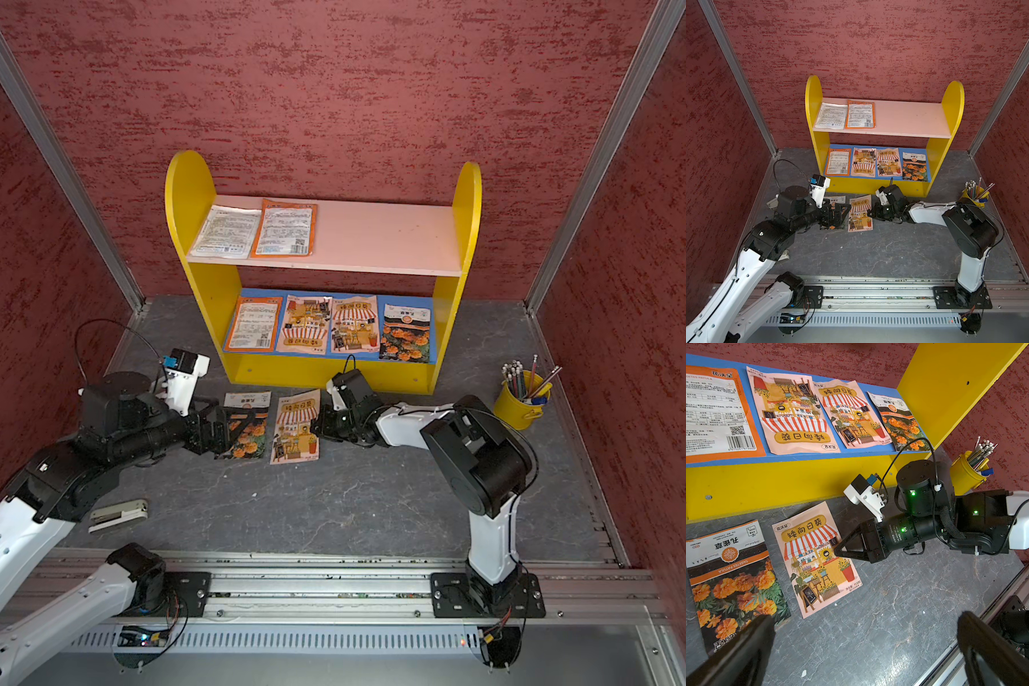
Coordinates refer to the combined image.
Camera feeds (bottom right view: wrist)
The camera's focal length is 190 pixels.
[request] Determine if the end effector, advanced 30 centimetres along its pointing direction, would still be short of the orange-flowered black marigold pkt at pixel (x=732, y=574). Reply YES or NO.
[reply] NO
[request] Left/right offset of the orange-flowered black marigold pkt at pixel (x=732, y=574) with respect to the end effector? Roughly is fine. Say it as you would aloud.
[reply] twenty-one centimetres to the left
